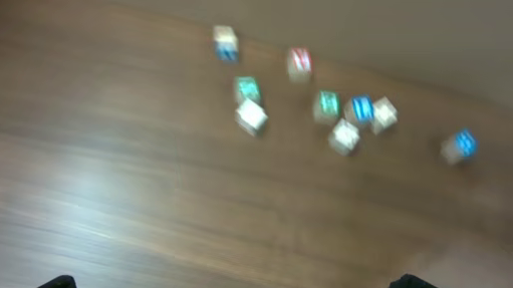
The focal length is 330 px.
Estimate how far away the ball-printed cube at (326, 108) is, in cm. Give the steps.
True size ≈ 5.2 cm
Endpoints: (326, 91), (326, 123)
Size in the image = 123 − 91 = 32 px
Depth = focal length × true size / size in the image = 330 × 5.2 / 32 = 53.6 cm
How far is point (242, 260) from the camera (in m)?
0.450
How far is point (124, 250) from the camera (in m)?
0.439
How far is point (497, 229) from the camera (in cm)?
50.7
